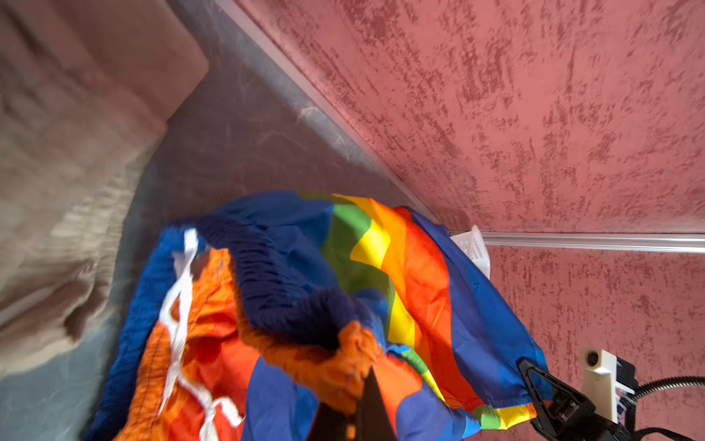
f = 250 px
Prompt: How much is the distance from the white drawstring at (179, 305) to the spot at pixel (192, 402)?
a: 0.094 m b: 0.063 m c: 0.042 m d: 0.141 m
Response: b

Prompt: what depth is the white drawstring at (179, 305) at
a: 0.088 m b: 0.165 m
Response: b

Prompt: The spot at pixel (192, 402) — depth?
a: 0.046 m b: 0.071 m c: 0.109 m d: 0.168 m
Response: d

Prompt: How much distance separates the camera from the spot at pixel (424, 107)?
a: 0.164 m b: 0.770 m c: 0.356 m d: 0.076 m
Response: c

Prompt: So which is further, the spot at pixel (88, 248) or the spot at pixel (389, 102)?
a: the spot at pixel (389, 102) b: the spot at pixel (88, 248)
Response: a

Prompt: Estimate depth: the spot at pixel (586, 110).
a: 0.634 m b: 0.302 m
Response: b

